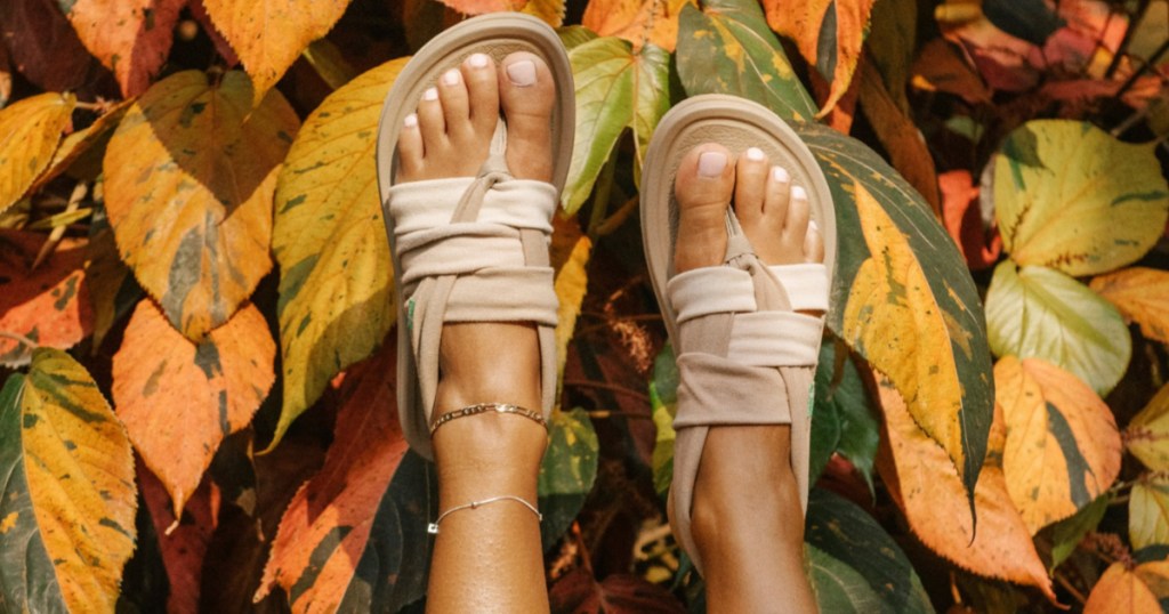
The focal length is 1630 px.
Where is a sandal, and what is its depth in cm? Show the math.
Position in the image: (736, 298)
Endpoints: (698, 568), (726, 98)
Size in the image = √((726 - 698)² + (568 - 98)²) = 471 px
Actual size ≈ 24.9 cm
Depth = focal length × actual size / size in the image = 1630 × 24.9 / 471 = 86.2 cm
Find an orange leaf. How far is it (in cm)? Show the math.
Position in the image: (341, 493)
Endpoints: (295, 611), (395, 344)
Size in the image = √((395 - 295)² + (611 - 344)²) = 285 px
Actual size ≈ 14.7 cm
Depth = focal length × actual size / size in the image = 1630 × 14.7 / 285 = 84.1 cm
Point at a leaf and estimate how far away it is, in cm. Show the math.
Position in the image: (332, 244)
Endpoints: (269, 447), (353, 80)
Size in the image = √((353 - 269)² + (447 - 80)²) = 376 px
Actual size ≈ 19.0 cm
Depth = focal length × actual size / size in the image = 1630 × 19.0 / 376 = 82.4 cm
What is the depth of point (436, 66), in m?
0.87
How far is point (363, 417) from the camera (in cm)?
86.5
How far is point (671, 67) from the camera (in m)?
0.86
